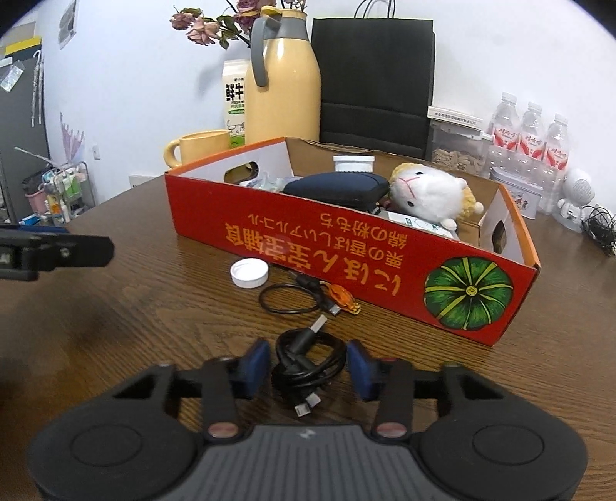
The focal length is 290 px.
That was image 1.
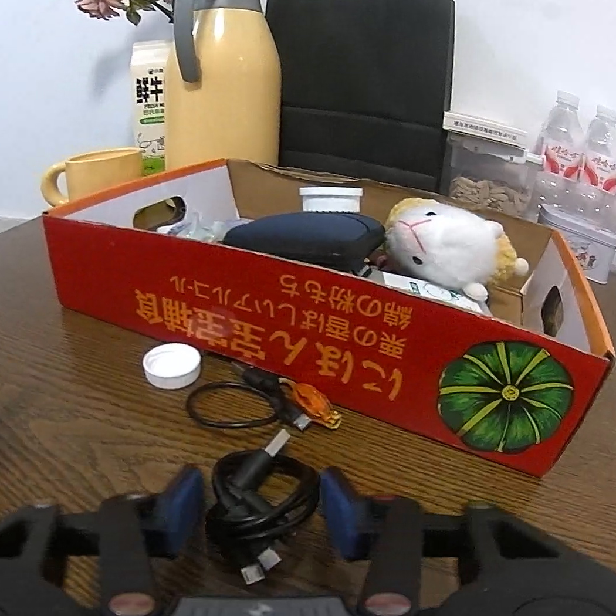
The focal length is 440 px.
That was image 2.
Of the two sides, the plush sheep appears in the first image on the right.
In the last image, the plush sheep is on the right.
